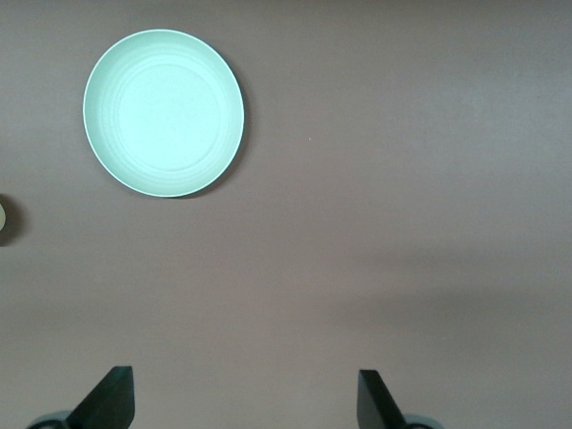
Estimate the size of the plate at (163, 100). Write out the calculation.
Actual size ≈ 22.7 cm
Edge pixels: (163, 30), (163, 196)
Apparent size = 196 − 30 = 166 px
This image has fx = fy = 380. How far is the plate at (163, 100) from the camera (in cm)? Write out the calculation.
Depth = focal length × actual size ÷ apparent size = 380 × 22.7 ÷ 166 = 52.0 cm
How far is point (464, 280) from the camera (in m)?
0.589
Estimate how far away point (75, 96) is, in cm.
55.3
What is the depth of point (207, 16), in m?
0.531
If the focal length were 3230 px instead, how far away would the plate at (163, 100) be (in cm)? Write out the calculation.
Depth = focal length × actual size ÷ apparent size = 3230 × 22.7 ÷ 166 = 441.7 cm
